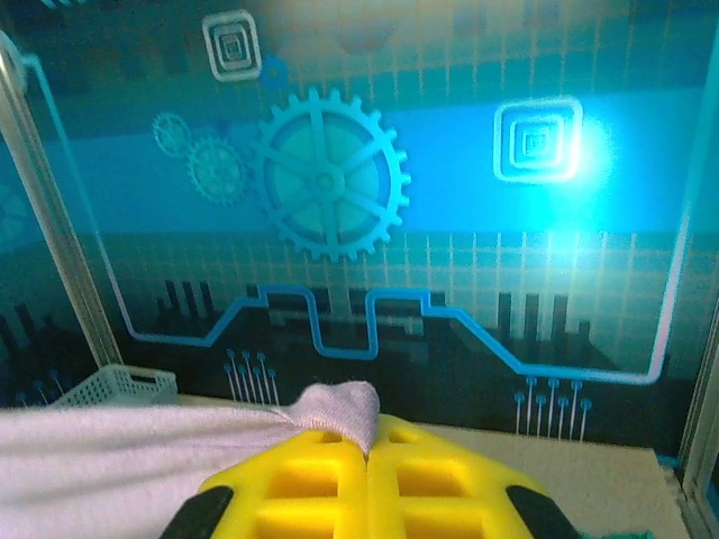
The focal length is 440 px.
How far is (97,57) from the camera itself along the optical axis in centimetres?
75.5

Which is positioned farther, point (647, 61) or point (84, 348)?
point (84, 348)

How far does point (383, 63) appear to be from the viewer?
63.1 centimetres

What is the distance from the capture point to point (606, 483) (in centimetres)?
70.6

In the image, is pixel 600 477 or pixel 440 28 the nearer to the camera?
pixel 440 28

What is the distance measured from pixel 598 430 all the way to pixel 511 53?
641 millimetres

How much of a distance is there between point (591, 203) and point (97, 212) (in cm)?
91.7

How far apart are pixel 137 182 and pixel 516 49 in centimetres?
69.9

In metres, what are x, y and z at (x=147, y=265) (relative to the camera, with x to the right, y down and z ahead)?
(-0.448, -0.018, 0.919)

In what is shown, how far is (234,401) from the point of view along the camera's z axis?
1.005 metres

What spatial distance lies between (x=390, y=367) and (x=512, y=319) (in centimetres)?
24.9

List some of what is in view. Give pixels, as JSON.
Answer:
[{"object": "cloth", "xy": [170, 449]}]

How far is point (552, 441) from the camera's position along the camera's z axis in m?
0.797

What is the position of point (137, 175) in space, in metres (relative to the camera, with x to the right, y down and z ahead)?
(-0.427, -0.188, 0.834)

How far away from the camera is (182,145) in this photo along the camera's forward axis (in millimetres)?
780

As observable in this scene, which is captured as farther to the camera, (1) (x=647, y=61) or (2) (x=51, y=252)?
(2) (x=51, y=252)

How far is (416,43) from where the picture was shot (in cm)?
60.8

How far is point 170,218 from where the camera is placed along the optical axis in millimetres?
855
